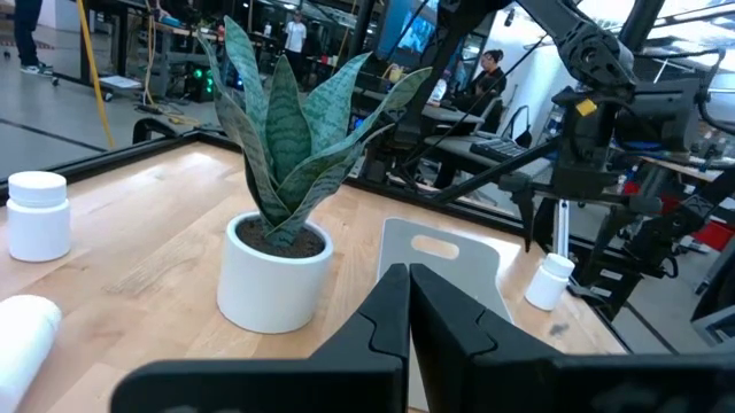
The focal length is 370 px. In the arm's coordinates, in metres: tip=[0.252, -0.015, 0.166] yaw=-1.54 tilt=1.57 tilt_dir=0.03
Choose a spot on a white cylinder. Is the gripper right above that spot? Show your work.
White cylinder: pixel (555, 270)
Where the gripper would land: below the picture
Gap right in the picture ≈ 0.272 m
Gap up in the picture ≈ 0.334 m
Picture right, in the arm's axes = (cos(yaw), sin(yaw)) = (cos(-1.54), sin(-1.54)) = (0.031, -1.000)
Picture up, in the arm's axes = (-sin(yaw), cos(yaw)) = (1.000, 0.031)
Move = gap right × picture right + gap up × picture up = 0.272 × (0.031, -1.000) + 0.334 × (1.000, 0.031) = (0.342, -0.262) m
Target = tip + move = (0.252, -0.015) + (0.342, -0.262) = (0.594, -0.277) m
Distance to move = √(0.342² + (-0.262)²) = 0.431 m
Lined up (within 0.02 m)? 0.431 ≥ 0.02, so no
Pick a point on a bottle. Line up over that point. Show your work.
Bottle: pixel (39, 217)
Where the gripper would land: below the picture
Gap right in the picture ≈ -0.260 m
Gap up in the picture ≈ 0.190 m
Picture right, in the arm's axes = (cos(yaw), sin(yaw)) = (cos(-1.54), sin(-1.54)) = (0.031, -1.000)
Picture up, in the arm's axes = (-sin(yaw), cos(yaw)) = (1.000, 0.031)
Move = gap right × picture right + gap up × picture up = -0.260 × (0.031, -1.000) + 0.190 × (1.000, 0.031) = (0.182, 0.266) m
Target = tip + move = (0.252, -0.015) + (0.182, 0.266) = (0.434, 0.251) m
Distance to move = √(0.182² + 0.266²) = 0.322 m
Lined up to begin with (within 0.02 m)? 0.322 ≥ 0.02, so no
